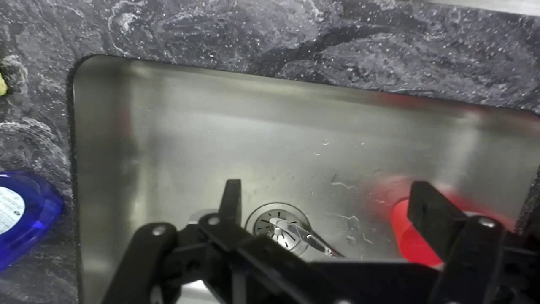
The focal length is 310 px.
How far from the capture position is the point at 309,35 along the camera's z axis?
0.310 meters

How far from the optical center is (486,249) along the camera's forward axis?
94mm

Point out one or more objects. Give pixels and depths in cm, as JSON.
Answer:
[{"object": "butter knife", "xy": [302, 234], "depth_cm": 53.6}, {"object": "steel sink", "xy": [236, 126], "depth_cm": 48.9}]

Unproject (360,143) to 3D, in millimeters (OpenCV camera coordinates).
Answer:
(139, -16, 479)

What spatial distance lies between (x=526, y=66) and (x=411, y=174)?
219mm

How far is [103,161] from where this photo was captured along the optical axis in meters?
0.447

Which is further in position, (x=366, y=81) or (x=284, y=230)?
(x=284, y=230)

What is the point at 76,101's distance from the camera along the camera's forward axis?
14.39 inches

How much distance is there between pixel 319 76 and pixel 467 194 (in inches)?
12.39

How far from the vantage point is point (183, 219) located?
54.3 centimetres

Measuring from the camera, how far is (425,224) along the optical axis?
0.476ft

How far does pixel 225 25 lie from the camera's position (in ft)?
1.029

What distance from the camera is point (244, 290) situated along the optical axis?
0.325ft

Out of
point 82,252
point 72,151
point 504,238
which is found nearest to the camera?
point 504,238

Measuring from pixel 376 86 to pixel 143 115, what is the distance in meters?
0.354

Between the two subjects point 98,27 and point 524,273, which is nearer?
point 524,273

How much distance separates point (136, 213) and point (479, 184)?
1.787ft

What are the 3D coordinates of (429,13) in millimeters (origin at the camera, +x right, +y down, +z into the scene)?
(153, -134, 297)
